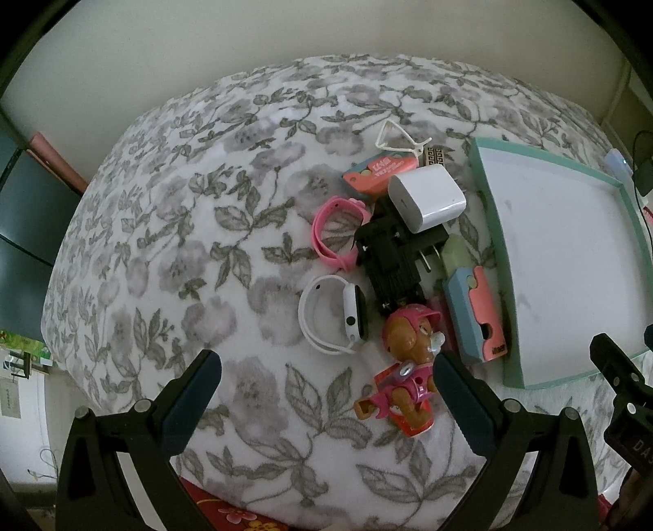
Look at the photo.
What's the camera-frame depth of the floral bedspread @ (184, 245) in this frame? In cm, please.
24.6

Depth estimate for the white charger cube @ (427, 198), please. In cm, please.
14.9

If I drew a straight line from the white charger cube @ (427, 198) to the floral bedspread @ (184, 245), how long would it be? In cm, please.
24.5

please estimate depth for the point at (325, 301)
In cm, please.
19.7

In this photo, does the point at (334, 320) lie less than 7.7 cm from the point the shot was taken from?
Nope

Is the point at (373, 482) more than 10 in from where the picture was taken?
Nope

